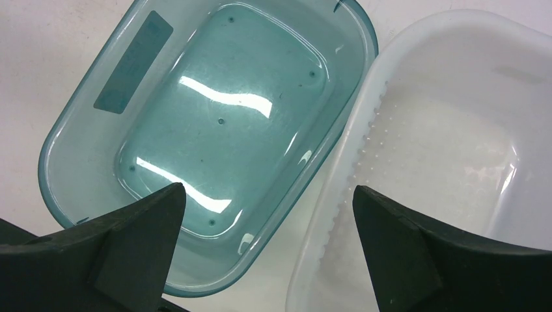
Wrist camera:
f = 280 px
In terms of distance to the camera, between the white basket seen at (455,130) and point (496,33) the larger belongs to the white basket seen at (455,130).
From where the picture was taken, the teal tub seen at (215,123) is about 37.2 cm away.
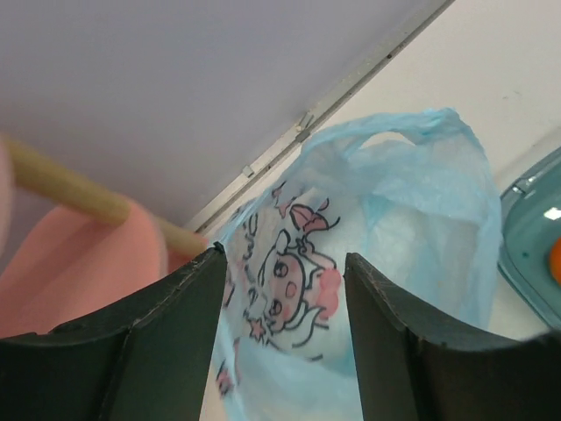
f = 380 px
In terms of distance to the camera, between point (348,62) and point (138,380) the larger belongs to point (348,62).
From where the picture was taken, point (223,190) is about 59.9 cm away.
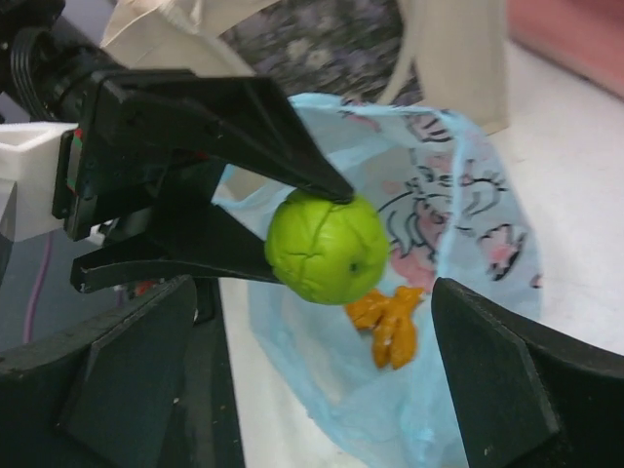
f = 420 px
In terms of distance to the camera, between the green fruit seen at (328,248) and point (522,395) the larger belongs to the green fruit seen at (328,248).
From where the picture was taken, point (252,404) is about 49.2 cm away.
